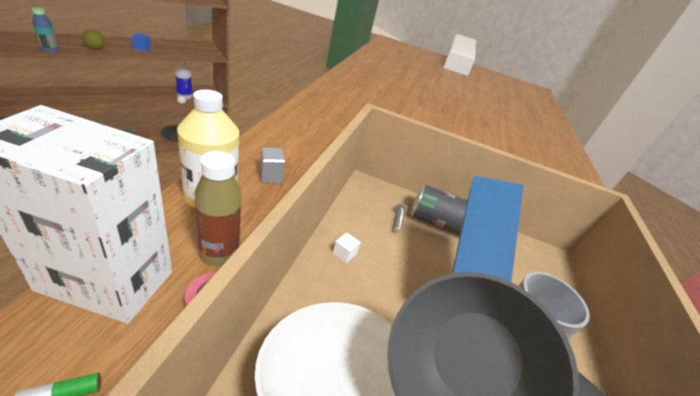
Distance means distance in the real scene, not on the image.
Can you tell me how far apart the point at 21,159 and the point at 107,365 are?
0.587 feet

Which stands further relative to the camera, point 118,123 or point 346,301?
point 118,123

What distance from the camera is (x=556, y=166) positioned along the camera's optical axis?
815mm

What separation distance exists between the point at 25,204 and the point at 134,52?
1.344m

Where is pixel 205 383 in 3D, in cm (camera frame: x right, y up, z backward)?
(-11.5, -14.8, -27.5)

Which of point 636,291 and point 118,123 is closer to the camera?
point 636,291

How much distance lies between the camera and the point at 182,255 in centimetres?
39.2

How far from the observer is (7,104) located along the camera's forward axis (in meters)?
1.236

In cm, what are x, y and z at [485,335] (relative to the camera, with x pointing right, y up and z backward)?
(10.1, -10.3, -25.8)

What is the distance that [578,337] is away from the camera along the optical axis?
0.423 m

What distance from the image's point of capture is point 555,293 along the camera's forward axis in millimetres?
384

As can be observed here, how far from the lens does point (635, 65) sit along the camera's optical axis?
1.740 meters

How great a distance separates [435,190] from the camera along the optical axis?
511 millimetres

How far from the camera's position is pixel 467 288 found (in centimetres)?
25.6

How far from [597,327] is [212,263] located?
474 mm

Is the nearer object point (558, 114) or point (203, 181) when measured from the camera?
point (203, 181)

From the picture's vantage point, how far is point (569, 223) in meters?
0.530

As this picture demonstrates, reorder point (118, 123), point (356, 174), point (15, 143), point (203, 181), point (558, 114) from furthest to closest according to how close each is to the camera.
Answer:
point (118, 123), point (558, 114), point (356, 174), point (203, 181), point (15, 143)

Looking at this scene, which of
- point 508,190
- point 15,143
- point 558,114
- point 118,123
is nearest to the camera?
point 15,143

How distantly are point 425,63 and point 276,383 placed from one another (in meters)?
1.234

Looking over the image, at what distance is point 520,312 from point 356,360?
151mm

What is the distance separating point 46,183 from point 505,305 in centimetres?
32.6

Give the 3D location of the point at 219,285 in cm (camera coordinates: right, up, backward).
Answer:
(-8.9, -6.0, -23.7)
